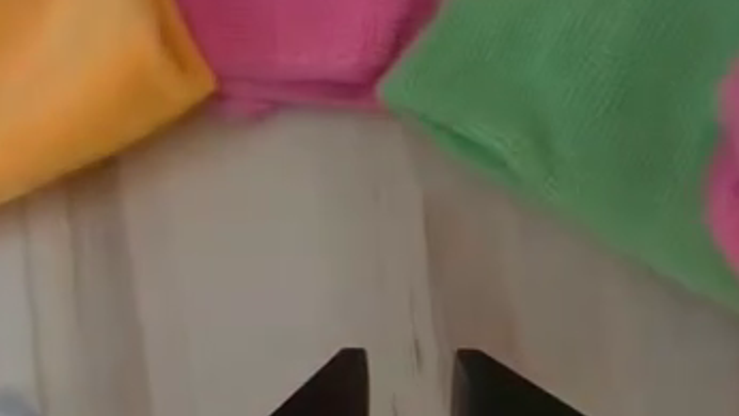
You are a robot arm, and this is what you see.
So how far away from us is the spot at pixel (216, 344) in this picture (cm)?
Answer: 23.0 centimeters, roughly.
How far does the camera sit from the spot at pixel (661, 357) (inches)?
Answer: 7.2 inches.
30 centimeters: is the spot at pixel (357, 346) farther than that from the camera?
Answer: No.
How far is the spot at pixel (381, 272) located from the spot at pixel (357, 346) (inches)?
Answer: The distance is about 1.0 inches.
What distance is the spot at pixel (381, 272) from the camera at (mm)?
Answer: 213 millimeters.
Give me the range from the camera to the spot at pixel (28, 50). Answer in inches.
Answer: About 9.3 inches.
